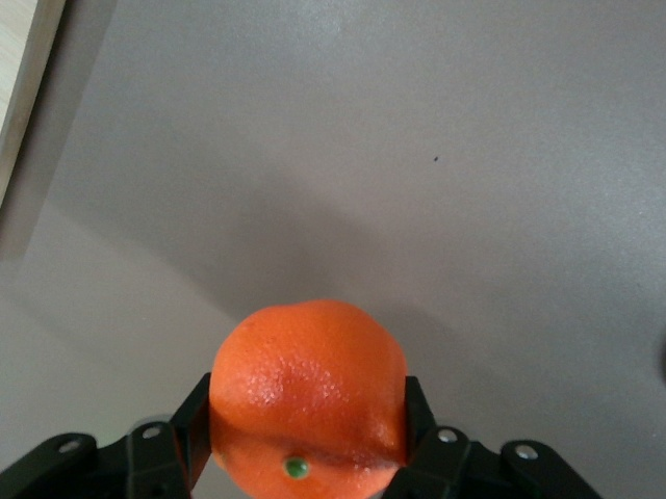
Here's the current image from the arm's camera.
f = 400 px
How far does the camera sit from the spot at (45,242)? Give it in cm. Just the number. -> 25.8
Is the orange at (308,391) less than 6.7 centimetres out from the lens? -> No
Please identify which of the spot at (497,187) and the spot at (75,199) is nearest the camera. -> spot at (497,187)
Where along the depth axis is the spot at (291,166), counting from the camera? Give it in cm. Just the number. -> 20.8
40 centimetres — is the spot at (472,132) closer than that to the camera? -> Yes
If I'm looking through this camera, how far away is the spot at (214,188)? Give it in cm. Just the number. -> 22.1
